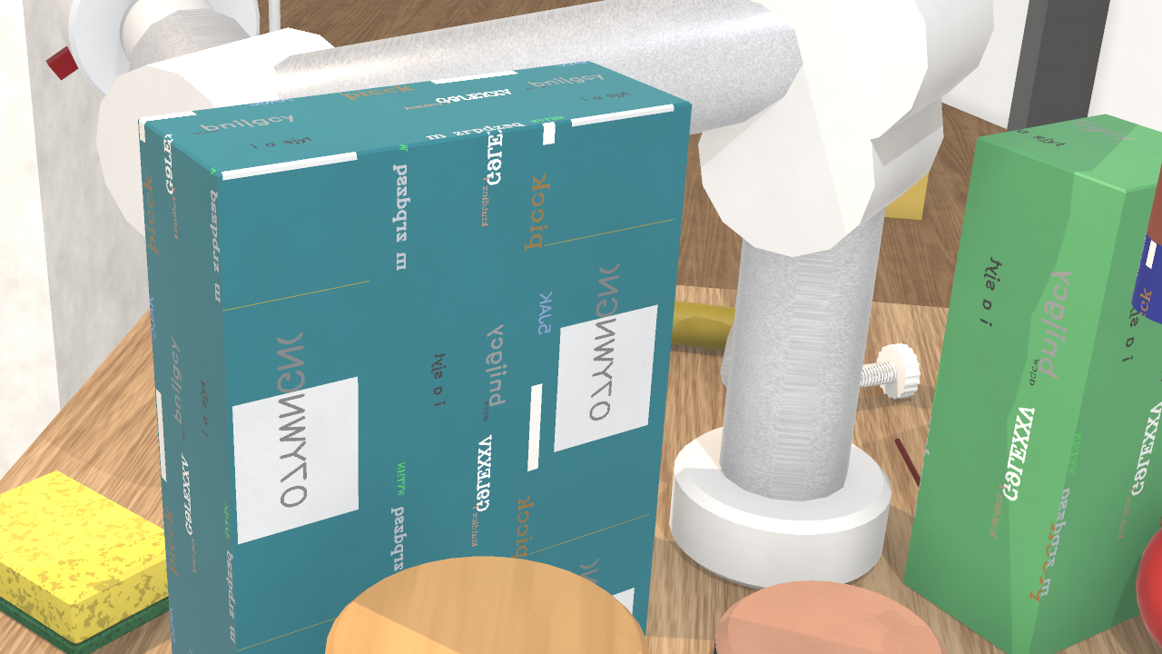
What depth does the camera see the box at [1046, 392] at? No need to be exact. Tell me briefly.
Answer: Roughly 0.58 meters.
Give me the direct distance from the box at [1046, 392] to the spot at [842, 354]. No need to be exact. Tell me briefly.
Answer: Around 0.09 meters.
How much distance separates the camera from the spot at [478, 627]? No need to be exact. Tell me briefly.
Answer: It's 0.40 meters away.
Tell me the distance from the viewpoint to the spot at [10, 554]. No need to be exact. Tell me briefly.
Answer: Close to 0.60 meters.
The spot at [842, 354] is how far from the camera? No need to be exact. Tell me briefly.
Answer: About 0.63 meters from the camera.
